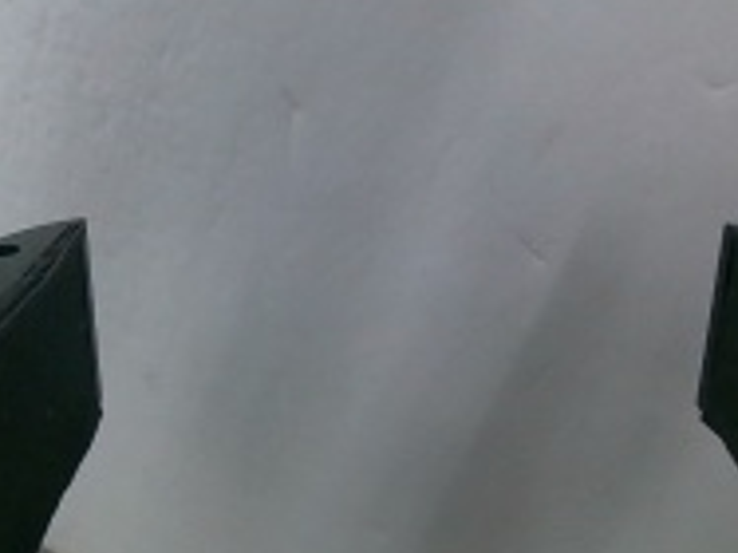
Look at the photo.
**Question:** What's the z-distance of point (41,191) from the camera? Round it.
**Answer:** Estimated at 15cm.

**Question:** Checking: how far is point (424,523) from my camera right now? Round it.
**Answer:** Approximately 16cm.

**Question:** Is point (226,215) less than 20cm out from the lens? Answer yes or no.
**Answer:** Yes.

